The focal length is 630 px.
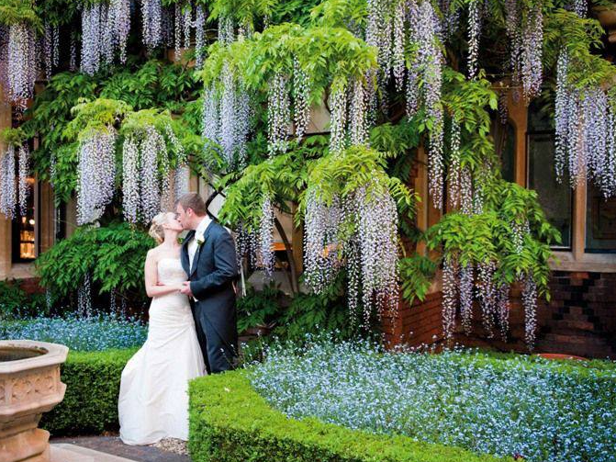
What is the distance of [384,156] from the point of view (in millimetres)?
5486

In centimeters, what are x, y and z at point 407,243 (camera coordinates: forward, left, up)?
(648, -102, -13)

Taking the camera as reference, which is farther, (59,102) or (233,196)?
(59,102)

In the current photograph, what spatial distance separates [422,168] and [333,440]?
4386mm

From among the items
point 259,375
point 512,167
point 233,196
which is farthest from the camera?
point 512,167

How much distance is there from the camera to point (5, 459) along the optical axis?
385 cm

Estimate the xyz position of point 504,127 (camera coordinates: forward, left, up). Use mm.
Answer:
(7239, -2233, 1181)

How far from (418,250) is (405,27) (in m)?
2.68

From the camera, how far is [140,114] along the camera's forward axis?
20.7 feet

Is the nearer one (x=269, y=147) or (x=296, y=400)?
(x=296, y=400)

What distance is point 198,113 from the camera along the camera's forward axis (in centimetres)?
720

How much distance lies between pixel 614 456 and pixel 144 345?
358 centimetres

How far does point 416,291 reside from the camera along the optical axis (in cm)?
549

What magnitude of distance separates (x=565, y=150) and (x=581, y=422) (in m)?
4.08

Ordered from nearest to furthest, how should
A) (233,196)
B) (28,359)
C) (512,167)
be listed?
(28,359)
(233,196)
(512,167)

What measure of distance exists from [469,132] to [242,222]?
2291mm

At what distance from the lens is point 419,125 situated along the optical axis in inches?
217

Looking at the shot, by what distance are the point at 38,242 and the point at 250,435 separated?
6.52 meters

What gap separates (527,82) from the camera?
19.0 ft

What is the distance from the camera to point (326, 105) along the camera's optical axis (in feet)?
20.8

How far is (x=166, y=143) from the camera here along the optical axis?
659 cm

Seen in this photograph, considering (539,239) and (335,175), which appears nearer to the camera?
(335,175)

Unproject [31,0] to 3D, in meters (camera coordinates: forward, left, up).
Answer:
(7.97, 3.58, 2.98)
